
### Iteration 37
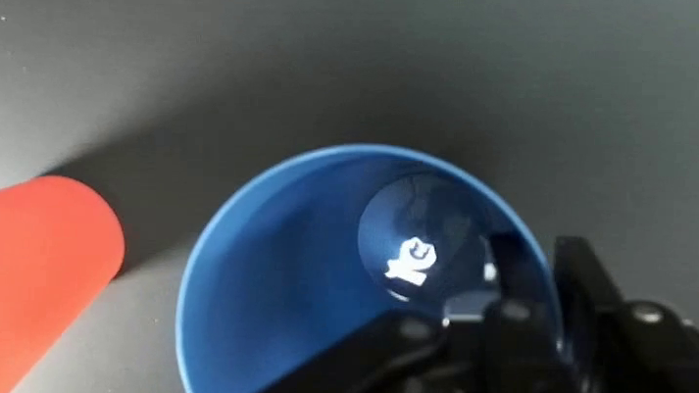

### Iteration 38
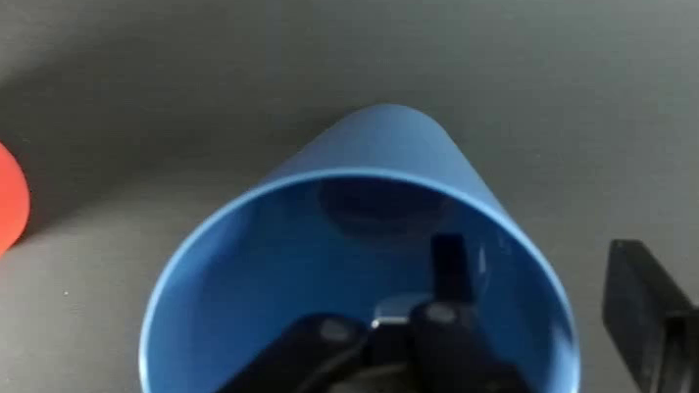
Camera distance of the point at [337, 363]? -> 4.4in
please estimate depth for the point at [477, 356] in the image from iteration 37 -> 4.8in
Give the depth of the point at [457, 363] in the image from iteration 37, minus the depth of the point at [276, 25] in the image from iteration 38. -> -6.1in
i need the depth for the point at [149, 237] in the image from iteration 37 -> 13.7in
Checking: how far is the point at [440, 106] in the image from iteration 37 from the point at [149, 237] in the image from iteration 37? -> 6.0in
